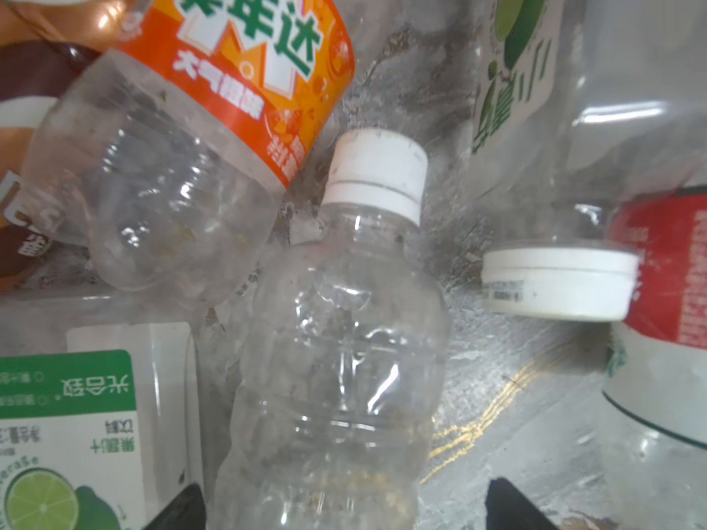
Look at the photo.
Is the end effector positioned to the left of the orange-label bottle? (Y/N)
N
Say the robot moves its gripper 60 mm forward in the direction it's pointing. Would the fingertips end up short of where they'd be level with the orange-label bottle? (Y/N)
N
